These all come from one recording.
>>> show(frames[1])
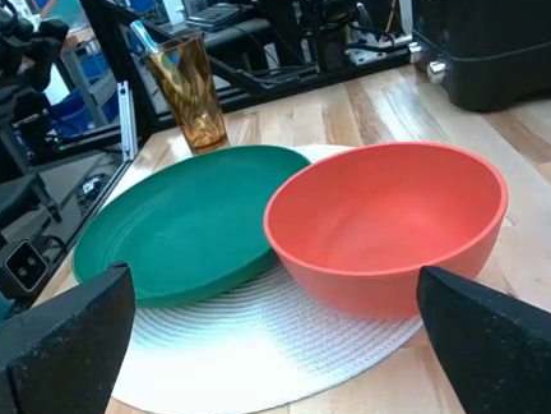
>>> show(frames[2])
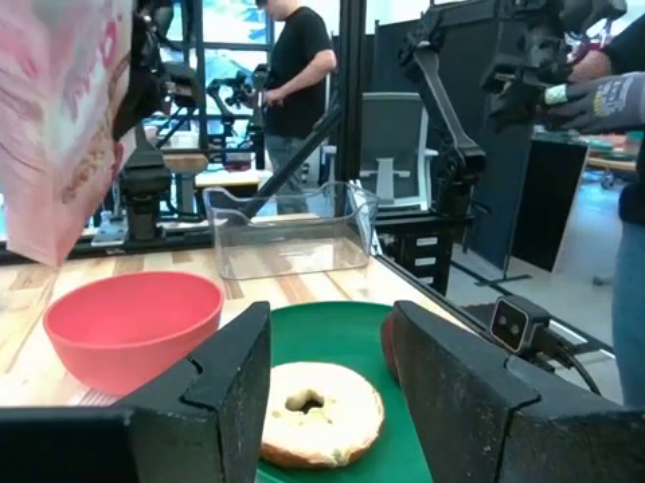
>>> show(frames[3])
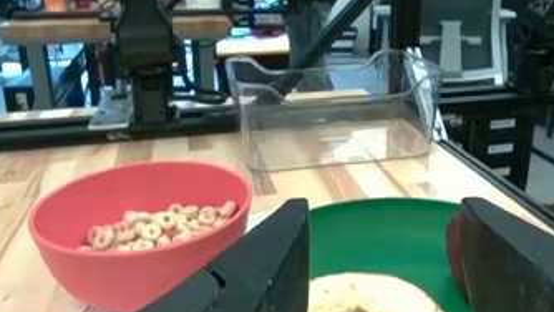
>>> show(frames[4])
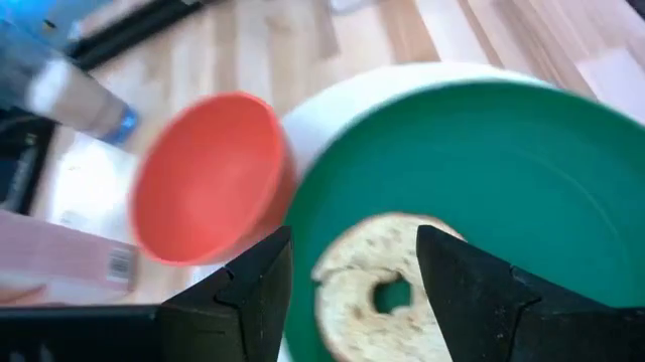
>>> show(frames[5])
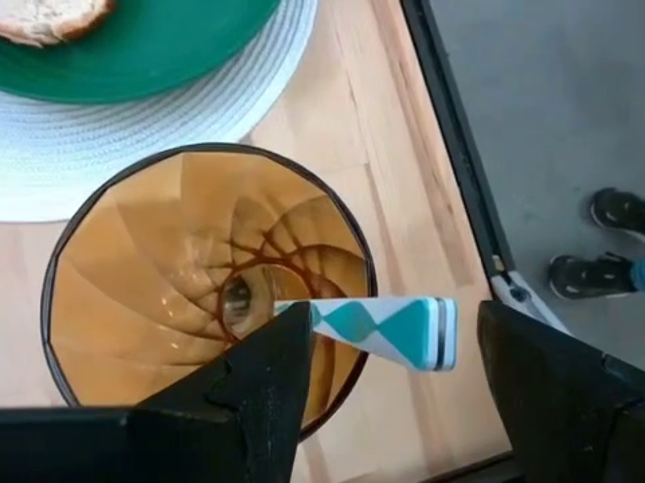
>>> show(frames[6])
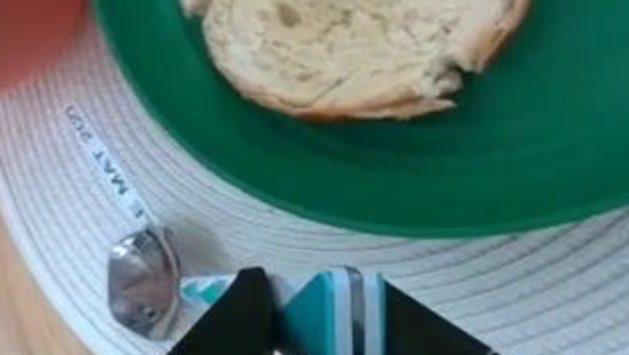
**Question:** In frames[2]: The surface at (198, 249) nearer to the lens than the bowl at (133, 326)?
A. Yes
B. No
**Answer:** B.

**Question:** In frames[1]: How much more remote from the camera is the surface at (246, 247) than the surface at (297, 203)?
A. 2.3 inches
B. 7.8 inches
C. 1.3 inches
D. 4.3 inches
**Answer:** A.

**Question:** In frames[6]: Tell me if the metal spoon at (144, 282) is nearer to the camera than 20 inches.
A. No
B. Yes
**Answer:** B.

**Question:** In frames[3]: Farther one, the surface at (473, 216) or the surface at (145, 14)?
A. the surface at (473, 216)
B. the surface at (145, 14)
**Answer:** B.

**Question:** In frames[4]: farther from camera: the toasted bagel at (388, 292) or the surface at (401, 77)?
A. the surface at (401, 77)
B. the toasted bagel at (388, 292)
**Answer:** A.

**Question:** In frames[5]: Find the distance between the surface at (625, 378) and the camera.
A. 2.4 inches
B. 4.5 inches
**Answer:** A.

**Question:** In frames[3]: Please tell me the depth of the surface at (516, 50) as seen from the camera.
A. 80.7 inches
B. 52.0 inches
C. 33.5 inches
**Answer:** C.

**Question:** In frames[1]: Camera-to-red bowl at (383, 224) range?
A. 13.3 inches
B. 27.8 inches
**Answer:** A.

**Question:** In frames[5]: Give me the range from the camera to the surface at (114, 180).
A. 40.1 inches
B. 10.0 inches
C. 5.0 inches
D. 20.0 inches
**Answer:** C.

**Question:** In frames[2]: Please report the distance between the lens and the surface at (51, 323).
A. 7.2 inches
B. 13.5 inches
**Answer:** B.

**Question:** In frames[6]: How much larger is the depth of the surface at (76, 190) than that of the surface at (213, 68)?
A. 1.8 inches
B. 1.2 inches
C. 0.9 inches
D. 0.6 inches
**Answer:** A.

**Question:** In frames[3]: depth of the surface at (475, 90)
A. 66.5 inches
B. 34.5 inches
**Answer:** B.

